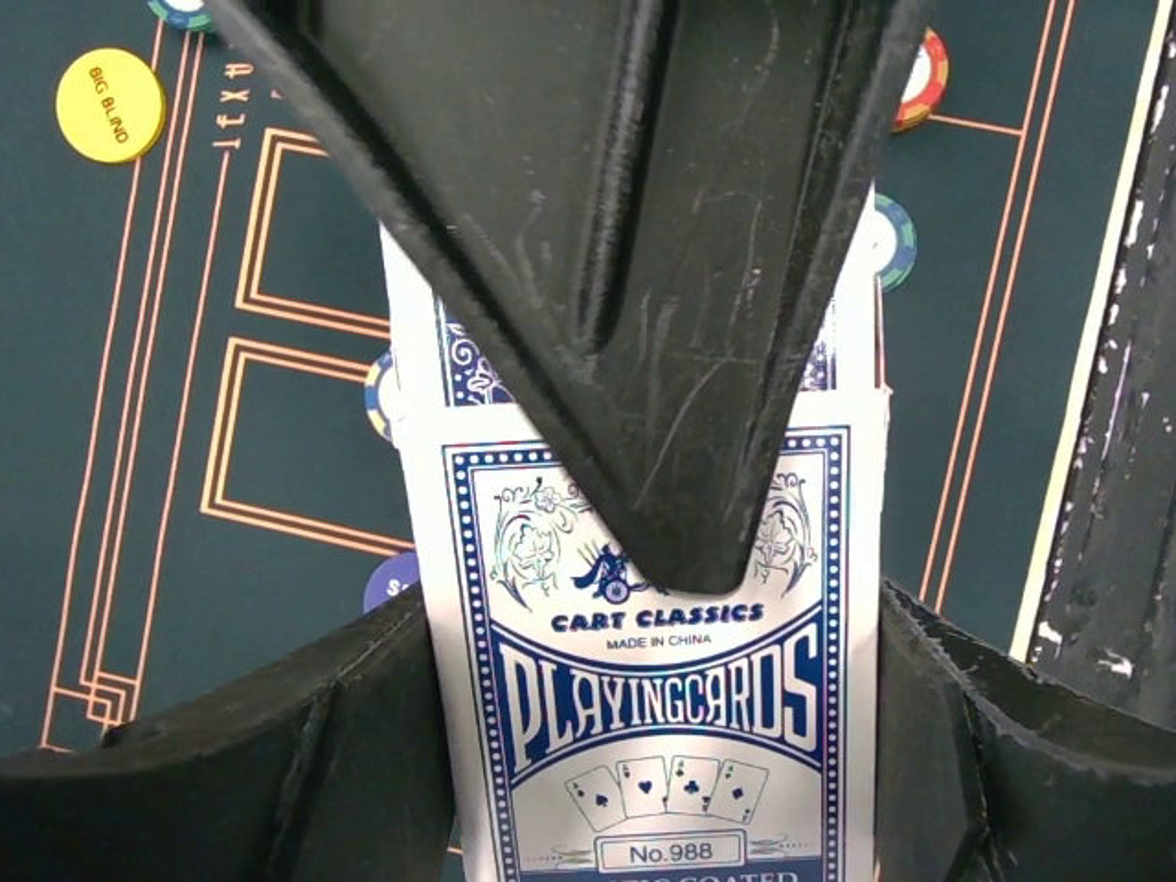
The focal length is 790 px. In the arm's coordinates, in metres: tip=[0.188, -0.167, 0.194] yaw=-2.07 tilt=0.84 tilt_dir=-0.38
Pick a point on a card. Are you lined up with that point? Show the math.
Card: at (645, 780)
Going straight down, the gripper lands at: (666, 577)
Gap right in the picture ≈ 0.002 m
Gap up in the picture ≈ -0.025 m
Picture right, in the arm's axes = (cos(yaw), sin(yaw)) = (cos(-2.07), sin(-2.07)) = (-0.479, -0.878)
Picture up, in the arm's axes = (-sin(yaw), cos(yaw)) = (0.878, -0.479)
Move = gap right * picture right + gap up * picture up = 0.002 * (-0.479, -0.878) + (-0.025) * (0.878, -0.479) = (-0.023, 0.010) m
New position = tip + move = (0.188, -0.167) + (-0.023, 0.010) = (0.165, -0.157) m
Distance to move = sqrt((-0.023)^2 + 0.010^2) = 0.025 m
Lined up (within 0.02 m)? 0.025 >= 0.02, so no
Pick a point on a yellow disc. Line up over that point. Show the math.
Yellow disc: at (109, 87)
Going straight down, the gripper lands at: (666, 577)
Gap right in the picture ≈ -0.275 m
Gap up in the picture ≈ 0.177 m
Picture right, in the arm's axes = (cos(yaw), sin(yaw)) = (cos(-2.07), sin(-2.07)) = (-0.479, -0.878)
Picture up, in the arm's axes = (-sin(yaw), cos(yaw)) = (0.878, -0.479)
Move = gap right * picture right + gap up * picture up = -0.275 * (-0.479, -0.878) + 0.177 * (0.878, -0.479) = (0.287, 0.157) m
New position = tip + move = (0.188, -0.167) + (0.287, 0.157) = (0.475, -0.010) m
Distance to move = sqrt(0.287^2 + 0.157^2) = 0.327 m
Lined up before moving (within 0.02 m)? 0.327 >= 0.02, so no
